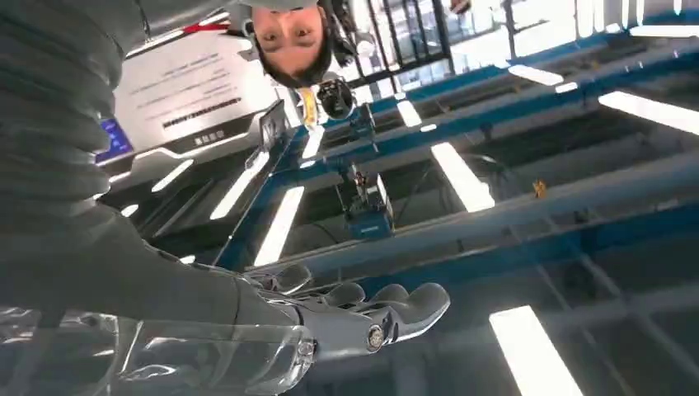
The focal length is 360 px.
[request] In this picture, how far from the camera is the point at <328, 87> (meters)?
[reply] about 2.052 meters
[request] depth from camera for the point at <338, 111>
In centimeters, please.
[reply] about 211.0 centimeters
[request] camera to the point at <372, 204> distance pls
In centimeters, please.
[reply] about 220.5 centimeters
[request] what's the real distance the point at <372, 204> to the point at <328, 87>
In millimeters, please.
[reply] about 736 millimeters
